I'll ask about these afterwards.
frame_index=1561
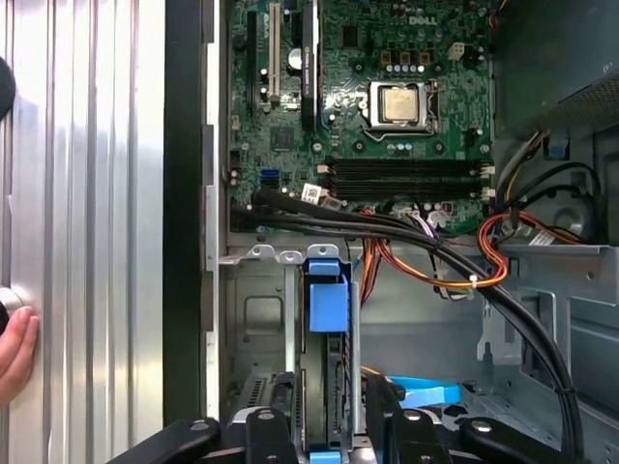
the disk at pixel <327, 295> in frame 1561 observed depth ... 21.0 cm
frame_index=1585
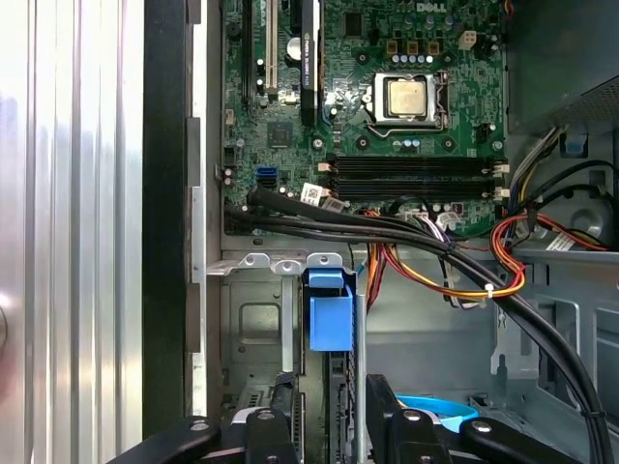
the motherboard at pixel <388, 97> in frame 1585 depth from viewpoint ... 32.7 cm
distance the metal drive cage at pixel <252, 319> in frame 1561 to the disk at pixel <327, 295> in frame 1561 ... 16.9 cm
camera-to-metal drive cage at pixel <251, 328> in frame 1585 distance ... 33.6 cm
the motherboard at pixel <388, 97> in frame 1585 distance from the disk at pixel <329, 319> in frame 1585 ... 22.1 cm
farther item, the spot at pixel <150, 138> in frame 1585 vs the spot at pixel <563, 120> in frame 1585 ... The spot at pixel <563, 120> in frame 1585
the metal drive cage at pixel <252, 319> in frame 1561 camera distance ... 36.0 cm
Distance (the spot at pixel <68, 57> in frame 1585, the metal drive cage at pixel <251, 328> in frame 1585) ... 29.5 cm
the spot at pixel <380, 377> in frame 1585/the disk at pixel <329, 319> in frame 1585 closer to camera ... The spot at pixel <380, 377> in frame 1585
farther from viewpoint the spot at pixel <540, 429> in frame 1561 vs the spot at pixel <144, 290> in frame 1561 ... The spot at pixel <144, 290> in frame 1561
